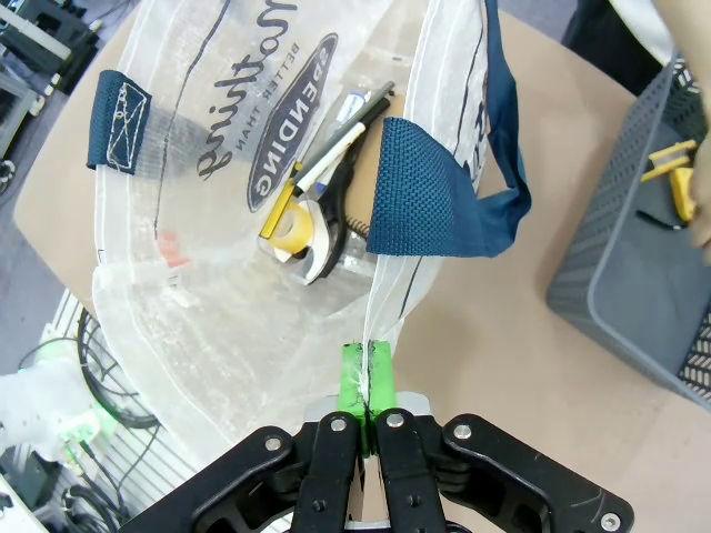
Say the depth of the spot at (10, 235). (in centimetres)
153.8
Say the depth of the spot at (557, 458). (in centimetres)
37.0
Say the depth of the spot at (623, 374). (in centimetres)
36.4
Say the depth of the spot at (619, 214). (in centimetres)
26.3
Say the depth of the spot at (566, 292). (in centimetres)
32.3
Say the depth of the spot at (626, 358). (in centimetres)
33.2
